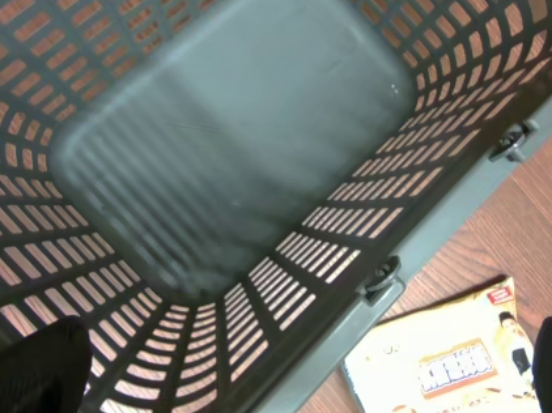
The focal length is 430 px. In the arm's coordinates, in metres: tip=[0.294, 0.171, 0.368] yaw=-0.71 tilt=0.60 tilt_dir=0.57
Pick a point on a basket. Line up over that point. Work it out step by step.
Basket: at (500, 150)
Going straight down, the gripper lands at: (237, 261)
Error right in the picture ≈ 0.121 m
Error up in the picture ≈ 0.069 m
Picture right, in the arm's axes = (cos(yaw), sin(yaw)) = (cos(-0.71), sin(-0.71)) = (0.758, -0.652)
Picture up, in the arm's axes = (-sin(yaw), cos(yaw)) = (0.652, 0.758)
Move = error right × picture right + error up × picture up = 0.121 × (0.758, -0.652) + 0.069 × (0.652, 0.758) = (0.137, -0.027) m
Target = tip + move = (0.294, 0.171) + (0.137, -0.027) = (0.431, 0.144) m
Length of the move = √(0.137² + (-0.027)²) = 0.140 m
Already lined up (within 0.02 m)? 0.140 ≥ 0.02, so no
